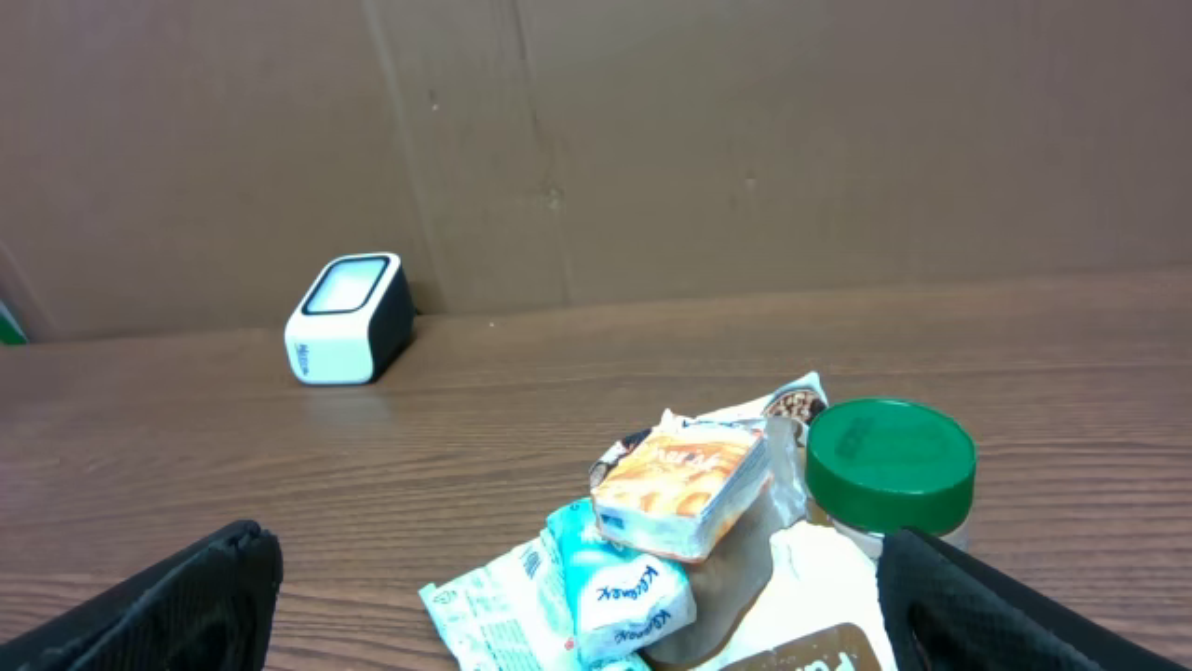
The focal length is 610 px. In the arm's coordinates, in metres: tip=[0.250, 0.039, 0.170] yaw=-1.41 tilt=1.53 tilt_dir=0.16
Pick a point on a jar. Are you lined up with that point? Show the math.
Jar: pixel (891, 450)
Where the gripper would land, going straight down: below the picture
Gap right in the picture ≈ 0.110 m
Gap up in the picture ≈ 0.131 m
Picture right, in the arm's axes = (cos(yaw), sin(yaw)) = (cos(-1.41), sin(-1.41)) = (0.160, -0.987)
Picture up, in the arm's axes = (-sin(yaw), cos(yaw)) = (0.987, 0.160)
Move = gap right × picture right + gap up × picture up = 0.110 × (0.160, -0.987) + 0.131 × (0.987, 0.160) = (0.147, -0.088) m
New position = tip + move = (0.250, 0.039) + (0.147, -0.088) = (0.397, -0.049) m
Distance to move = √(0.147² + (-0.088)²) = 0.171 m
Lined up (within 0.02 m)? 0.171 ≥ 0.02, so no
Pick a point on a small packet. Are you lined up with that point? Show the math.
Small packet: pixel (630, 602)
Where the gripper would land, going straight down: below the picture
Gap right in the picture ≈ -0.003 m
Gap up in the picture ≈ 0.092 m
Picture right, in the arm's axes = (cos(yaw), sin(yaw)) = (cos(-1.41), sin(-1.41)) = (0.160, -0.987)
Picture up, in the arm's axes = (-sin(yaw), cos(yaw)) = (0.987, 0.160)
Move = gap right × picture right + gap up × picture up = -0.003 × (0.160, -0.987) + 0.092 × (0.987, 0.160) = (0.090, 0.018) m
New position = tip + move = (0.250, 0.039) + (0.090, 0.018) = (0.340, 0.057) m
Distance to move = √(0.090² + 0.018²) = 0.092 m
Lined up (within 0.02 m)? 0.092 ≥ 0.02, so no
